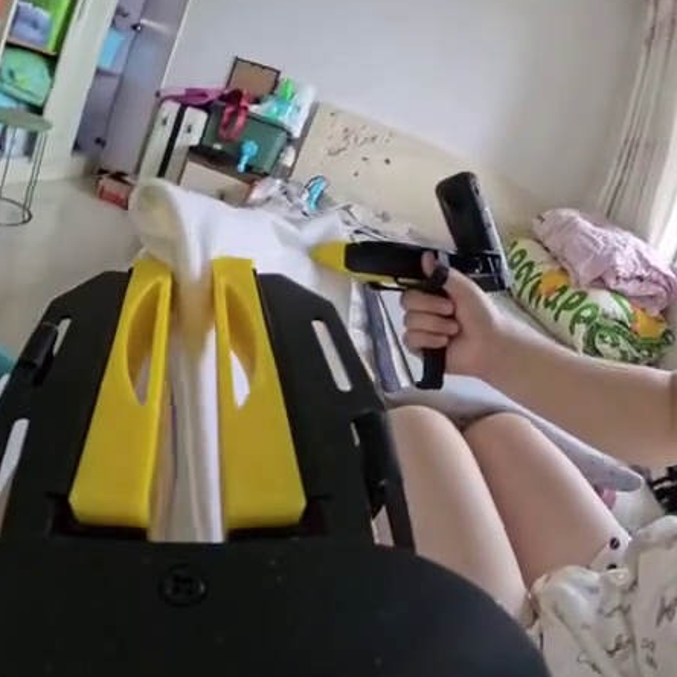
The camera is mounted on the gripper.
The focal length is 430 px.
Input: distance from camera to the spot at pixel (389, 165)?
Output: 2.84 metres
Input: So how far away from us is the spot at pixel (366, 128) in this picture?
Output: 2.74 metres
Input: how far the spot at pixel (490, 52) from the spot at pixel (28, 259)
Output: 3.19 metres
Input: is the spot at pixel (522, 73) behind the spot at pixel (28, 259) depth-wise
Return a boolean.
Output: true
